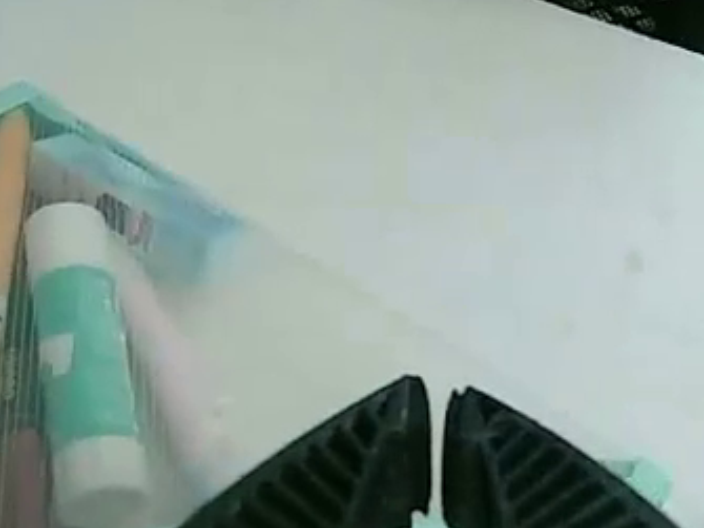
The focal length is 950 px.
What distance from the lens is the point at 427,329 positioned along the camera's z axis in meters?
0.280

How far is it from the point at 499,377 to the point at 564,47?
0.584 feet

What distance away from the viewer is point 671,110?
37.4 centimetres

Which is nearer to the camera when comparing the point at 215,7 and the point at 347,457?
the point at 347,457

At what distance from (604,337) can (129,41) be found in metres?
0.196

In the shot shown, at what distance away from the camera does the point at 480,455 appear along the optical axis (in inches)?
4.62

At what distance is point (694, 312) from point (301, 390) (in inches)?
5.22

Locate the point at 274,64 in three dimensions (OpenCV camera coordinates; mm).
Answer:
(-28, -73, 355)

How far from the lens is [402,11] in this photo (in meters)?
0.391

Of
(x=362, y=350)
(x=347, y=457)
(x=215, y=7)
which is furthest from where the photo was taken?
(x=215, y=7)

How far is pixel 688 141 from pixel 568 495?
286 millimetres

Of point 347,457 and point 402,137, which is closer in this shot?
point 347,457

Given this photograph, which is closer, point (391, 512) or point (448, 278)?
point (391, 512)

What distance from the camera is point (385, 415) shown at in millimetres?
130

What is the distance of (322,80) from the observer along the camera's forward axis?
13.88 inches

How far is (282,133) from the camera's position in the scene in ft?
1.084

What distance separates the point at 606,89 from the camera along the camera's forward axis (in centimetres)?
37.7

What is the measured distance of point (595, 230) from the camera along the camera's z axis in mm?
320

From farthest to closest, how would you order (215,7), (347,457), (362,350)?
(215,7), (362,350), (347,457)

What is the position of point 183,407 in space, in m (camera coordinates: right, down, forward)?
(-0.040, 0.034, 0.234)

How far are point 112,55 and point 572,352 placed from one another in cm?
18.8

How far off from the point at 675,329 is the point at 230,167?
15.2cm

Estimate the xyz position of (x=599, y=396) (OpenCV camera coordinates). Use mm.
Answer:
(72, 39, 273)
